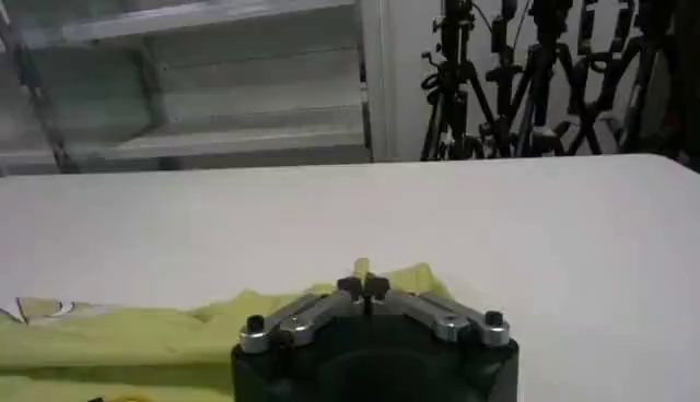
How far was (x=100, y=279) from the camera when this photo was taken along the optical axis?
356 mm

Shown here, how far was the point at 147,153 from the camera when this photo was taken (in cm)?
114.6

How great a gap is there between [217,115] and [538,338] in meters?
1.483

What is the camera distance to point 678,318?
0.777ft

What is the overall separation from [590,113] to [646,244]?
1010mm

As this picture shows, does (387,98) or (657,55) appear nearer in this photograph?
(657,55)

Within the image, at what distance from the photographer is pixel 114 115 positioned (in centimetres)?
128.3

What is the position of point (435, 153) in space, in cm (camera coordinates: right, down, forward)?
(24.5, -16.4, 109.0)

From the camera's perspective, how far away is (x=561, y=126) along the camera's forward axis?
114.3 centimetres

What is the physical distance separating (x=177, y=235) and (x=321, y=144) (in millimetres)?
669

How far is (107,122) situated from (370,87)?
0.973 meters

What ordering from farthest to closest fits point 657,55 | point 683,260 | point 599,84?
point 599,84 > point 657,55 > point 683,260

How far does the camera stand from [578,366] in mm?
213

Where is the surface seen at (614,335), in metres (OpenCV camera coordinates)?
(0.167, 0.082, 0.230)

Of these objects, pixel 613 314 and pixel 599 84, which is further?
pixel 599 84

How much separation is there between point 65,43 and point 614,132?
174.1 cm

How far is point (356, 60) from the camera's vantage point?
129.9cm

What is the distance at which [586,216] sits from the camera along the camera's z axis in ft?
1.197

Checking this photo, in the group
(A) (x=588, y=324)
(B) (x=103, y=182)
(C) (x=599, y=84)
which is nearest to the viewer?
(A) (x=588, y=324)

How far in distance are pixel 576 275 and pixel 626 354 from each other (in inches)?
3.09

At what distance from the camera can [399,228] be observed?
38.3cm

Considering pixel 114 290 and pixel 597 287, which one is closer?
pixel 597 287

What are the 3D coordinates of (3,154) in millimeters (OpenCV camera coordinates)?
(-1233, -188, 1263)
